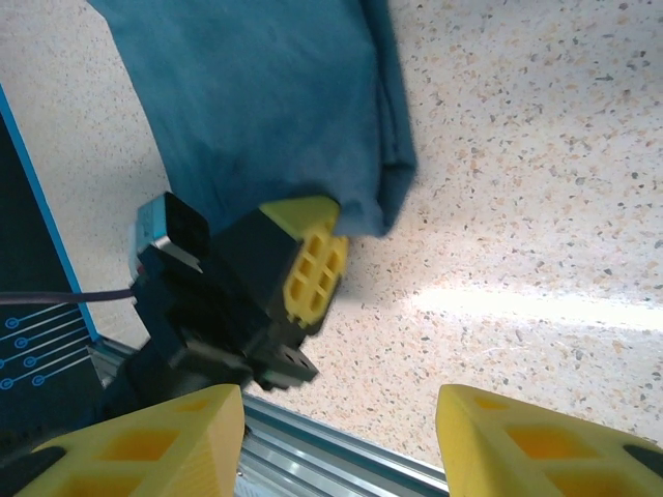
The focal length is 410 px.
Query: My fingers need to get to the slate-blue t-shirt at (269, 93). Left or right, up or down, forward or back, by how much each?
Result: left 39 mm, up 51 mm, forward 185 mm
